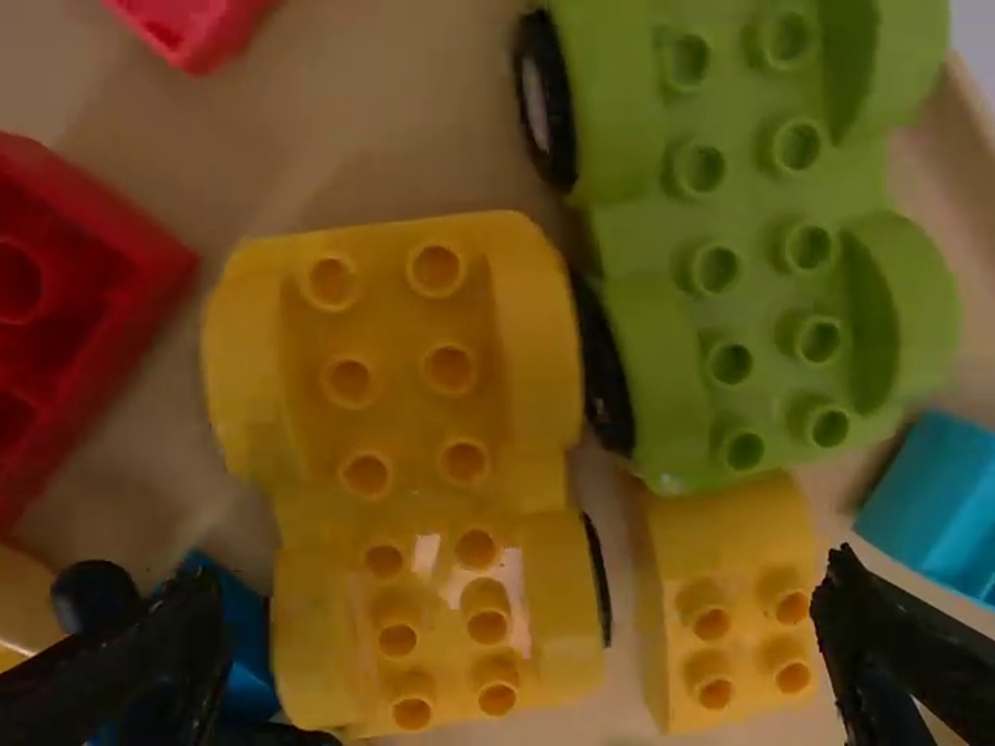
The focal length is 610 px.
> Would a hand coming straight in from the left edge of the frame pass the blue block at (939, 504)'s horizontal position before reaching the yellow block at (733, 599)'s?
no
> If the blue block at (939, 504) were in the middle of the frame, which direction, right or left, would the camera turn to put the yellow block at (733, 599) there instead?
left
